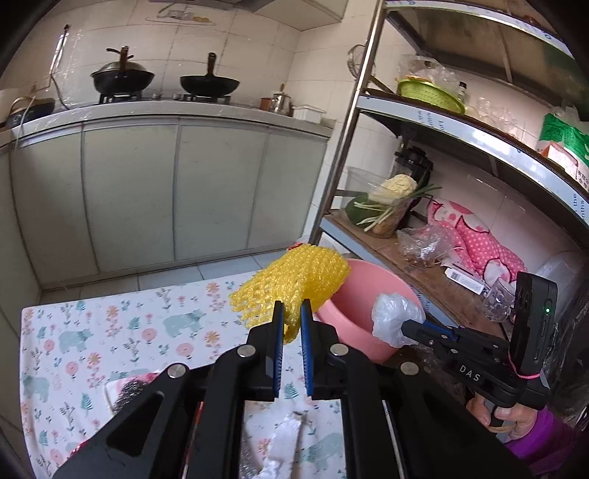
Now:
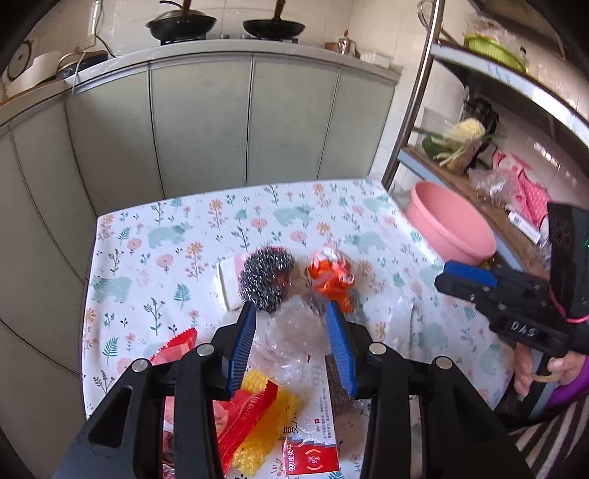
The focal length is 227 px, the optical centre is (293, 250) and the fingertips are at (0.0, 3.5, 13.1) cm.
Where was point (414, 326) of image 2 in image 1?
[303, 442]
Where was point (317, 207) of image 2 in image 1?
[208, 312]
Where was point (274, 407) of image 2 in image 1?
out of view
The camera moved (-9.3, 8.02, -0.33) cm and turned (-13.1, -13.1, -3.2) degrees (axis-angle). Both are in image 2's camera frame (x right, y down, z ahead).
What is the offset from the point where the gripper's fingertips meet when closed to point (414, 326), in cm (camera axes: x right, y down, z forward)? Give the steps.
In image 1: (303, 442)
Lens distortion: too large to triangulate
Depth ≈ 23.1 cm
Right of the camera ≈ 14.3 cm
Down from the camera ≈ 9.0 cm
Offset = (right, down, depth) − fingertips = (14.3, 9.0, 23.1) − (0.0, 3.5, 13.1) = (14.3, 5.5, 10.0) cm
Is that point where the fingertips would close? no
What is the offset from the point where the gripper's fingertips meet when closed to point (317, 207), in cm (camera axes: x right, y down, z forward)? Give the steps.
In image 1: (208, 312)
Lens distortion: too large to triangulate
Depth ≈ 36.0 cm
Right of the camera ≈ 3.8 cm
Down from the camera ≈ -7.0 cm
Offset = (right, down, depth) − fingertips = (3.8, -7.0, 36.0) − (0.0, 3.5, 13.1) = (3.8, -10.5, 22.9) cm
Is that point where the fingertips would close? no
